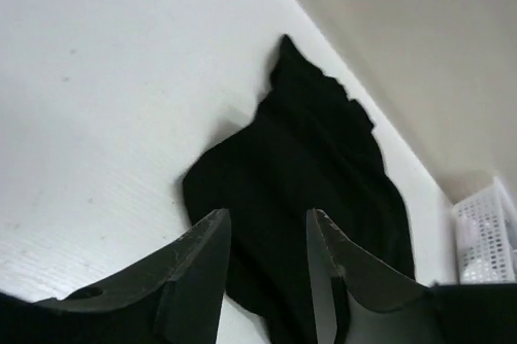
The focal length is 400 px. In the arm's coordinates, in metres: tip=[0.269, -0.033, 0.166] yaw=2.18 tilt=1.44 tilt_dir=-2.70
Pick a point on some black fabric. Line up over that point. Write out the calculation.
Black fabric: at (305, 155)
Spot straight below the gripper: (70, 280)
Offset right in the image: about 0.224 m
Offset up in the image: about 0.181 m
Image right, in the arm's axes = (cos(yaw), sin(yaw)) = (cos(2.18), sin(2.18)) = (-0.572, 0.820)
Image up, in the arm's axes = (-sin(yaw), cos(yaw)) = (-0.820, -0.572)
Move = offset right * image right + offset up * image up = 0.224 * (-0.572, 0.820) + 0.181 * (-0.820, -0.572) = (-0.277, 0.080) m
New position = tip + move = (0.269, -0.033) + (-0.277, 0.080) = (-0.008, 0.047) m
Distance to move = sqrt((-0.277)^2 + 0.080^2) = 0.288 m
Lined up already (within 0.02 m)? 0.288 >= 0.02, so no
